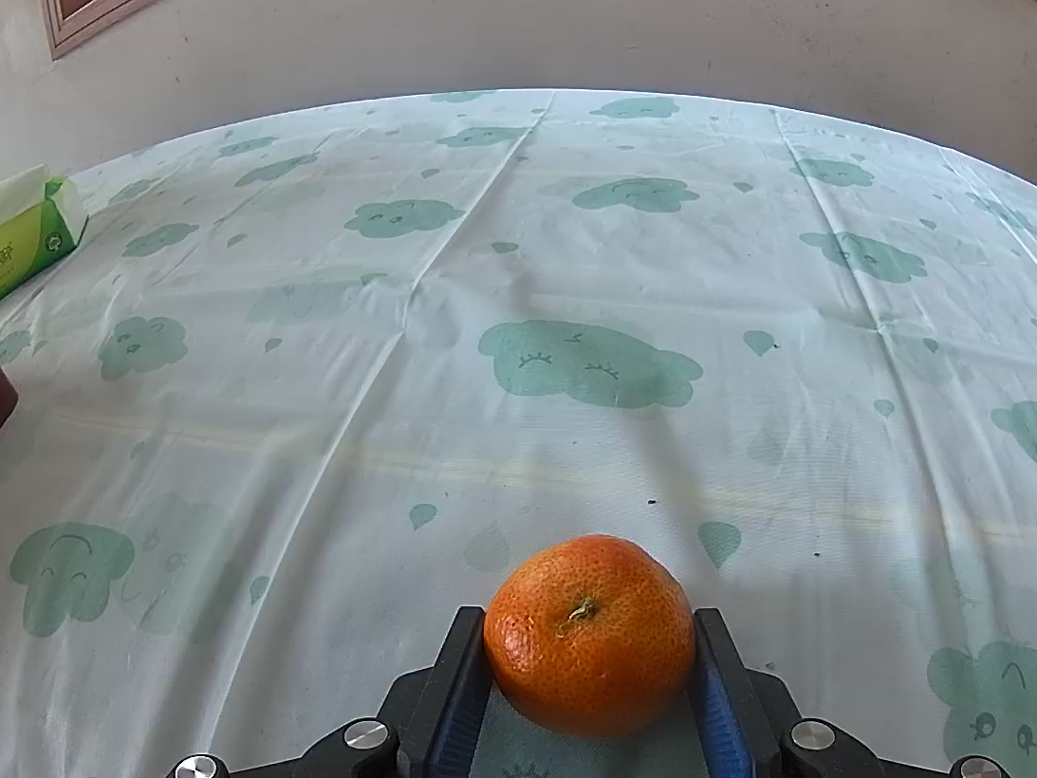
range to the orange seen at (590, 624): 9.8cm
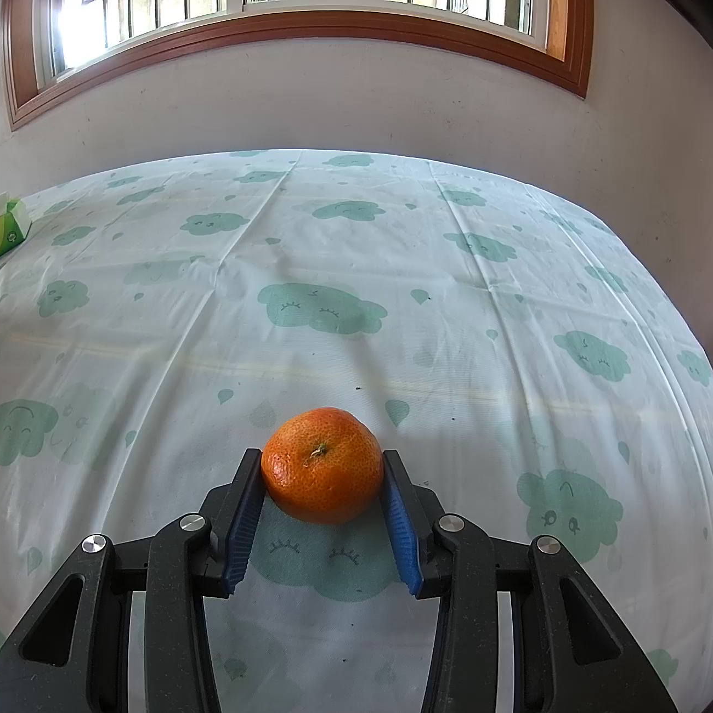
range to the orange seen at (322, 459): 9.8cm
